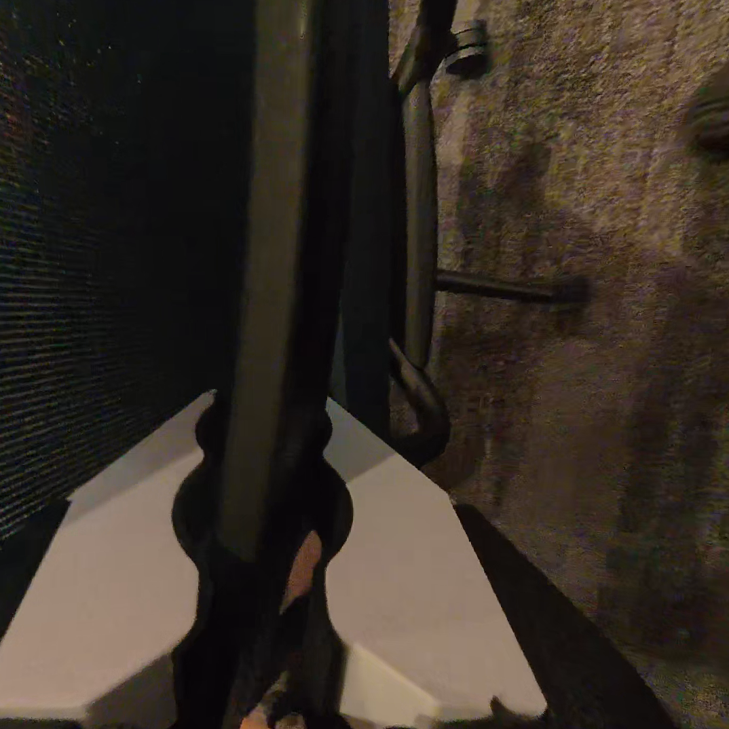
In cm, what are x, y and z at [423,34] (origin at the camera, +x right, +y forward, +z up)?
(2.0, 26.5, 13.4)

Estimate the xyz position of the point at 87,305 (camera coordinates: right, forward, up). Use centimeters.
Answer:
(-7.3, 13.6, 1.4)

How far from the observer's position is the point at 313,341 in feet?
0.290

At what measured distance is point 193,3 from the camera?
6.77 inches

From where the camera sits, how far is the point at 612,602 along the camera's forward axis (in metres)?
0.966

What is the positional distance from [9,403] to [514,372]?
0.929 m

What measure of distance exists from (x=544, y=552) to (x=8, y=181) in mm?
1037

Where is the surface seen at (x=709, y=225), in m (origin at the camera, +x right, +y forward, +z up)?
(0.449, 0.883, 0.169)

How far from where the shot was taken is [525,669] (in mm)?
68

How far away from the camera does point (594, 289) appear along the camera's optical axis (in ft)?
3.064

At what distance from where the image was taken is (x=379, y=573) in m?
0.079

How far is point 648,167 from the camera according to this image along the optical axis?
35.38 inches

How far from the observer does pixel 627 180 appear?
0.908 metres

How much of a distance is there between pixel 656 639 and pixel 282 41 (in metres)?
1.121

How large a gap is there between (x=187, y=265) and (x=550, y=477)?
919 mm

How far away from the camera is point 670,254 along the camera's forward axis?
2.953 feet
